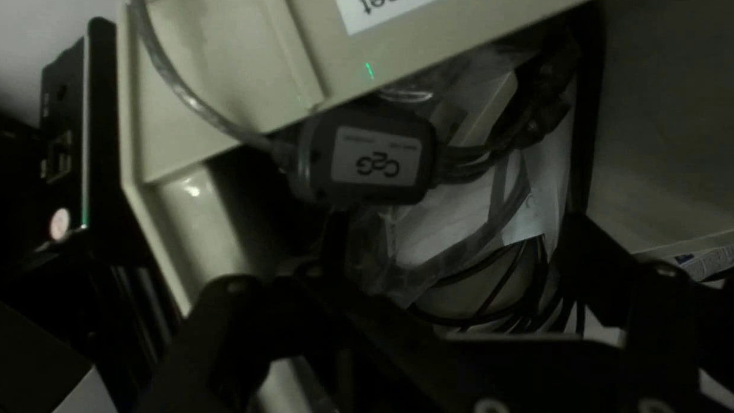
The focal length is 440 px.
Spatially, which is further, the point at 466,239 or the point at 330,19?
the point at 466,239

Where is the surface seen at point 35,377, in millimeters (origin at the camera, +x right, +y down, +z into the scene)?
(-126, 65, 168)

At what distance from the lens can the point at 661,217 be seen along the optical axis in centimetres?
23.5

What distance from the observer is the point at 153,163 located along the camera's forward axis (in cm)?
11.0

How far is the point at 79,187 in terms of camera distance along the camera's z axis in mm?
144

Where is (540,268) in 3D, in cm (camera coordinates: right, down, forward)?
(13.0, 4.7, 32.7)

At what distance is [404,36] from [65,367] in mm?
179

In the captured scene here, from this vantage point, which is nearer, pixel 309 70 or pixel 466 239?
pixel 309 70

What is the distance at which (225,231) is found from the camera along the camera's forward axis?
0.112 metres

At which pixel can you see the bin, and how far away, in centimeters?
[227, 63], 10.7 centimeters

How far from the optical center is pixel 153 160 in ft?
0.360

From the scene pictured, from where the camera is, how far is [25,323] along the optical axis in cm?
17.3

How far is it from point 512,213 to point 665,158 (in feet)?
0.311

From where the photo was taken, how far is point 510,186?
0.282 meters

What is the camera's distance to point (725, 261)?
0.309 m

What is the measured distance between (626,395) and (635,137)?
0.661 ft

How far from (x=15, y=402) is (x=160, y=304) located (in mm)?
64

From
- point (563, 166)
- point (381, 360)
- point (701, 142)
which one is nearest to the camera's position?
point (381, 360)
